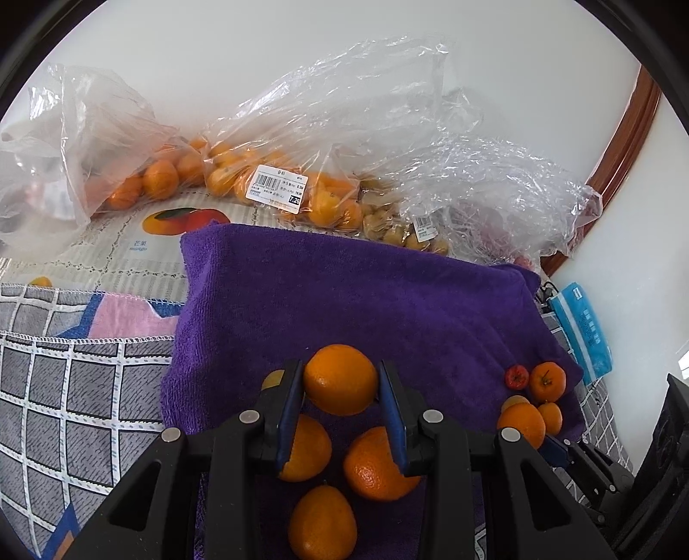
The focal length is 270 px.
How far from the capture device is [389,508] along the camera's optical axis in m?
0.113

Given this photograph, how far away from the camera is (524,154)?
0.188 metres

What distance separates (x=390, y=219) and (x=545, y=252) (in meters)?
0.401

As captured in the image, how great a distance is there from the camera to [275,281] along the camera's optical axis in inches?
6.66

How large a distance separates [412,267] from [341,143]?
140 mm

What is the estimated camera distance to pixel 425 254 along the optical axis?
220 mm

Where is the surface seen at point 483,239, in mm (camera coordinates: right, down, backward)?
(175, -72, -281)

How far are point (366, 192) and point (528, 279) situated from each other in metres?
0.235

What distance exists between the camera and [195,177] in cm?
22.2

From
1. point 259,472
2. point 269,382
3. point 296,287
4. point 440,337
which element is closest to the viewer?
point 259,472

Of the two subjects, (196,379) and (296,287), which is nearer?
(196,379)

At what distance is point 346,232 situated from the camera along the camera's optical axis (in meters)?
0.256

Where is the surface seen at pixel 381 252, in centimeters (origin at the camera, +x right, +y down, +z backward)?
(3.3, -3.6, -20.3)

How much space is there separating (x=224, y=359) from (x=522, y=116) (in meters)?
0.491

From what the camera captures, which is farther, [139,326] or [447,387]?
[447,387]

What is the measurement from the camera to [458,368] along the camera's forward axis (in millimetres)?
193

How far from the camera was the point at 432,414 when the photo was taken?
7.7 cm

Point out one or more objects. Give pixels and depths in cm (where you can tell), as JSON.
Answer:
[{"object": "small yellowish fruit", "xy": [272, 380]}, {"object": "orange", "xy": [340, 379], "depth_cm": 10.2}]
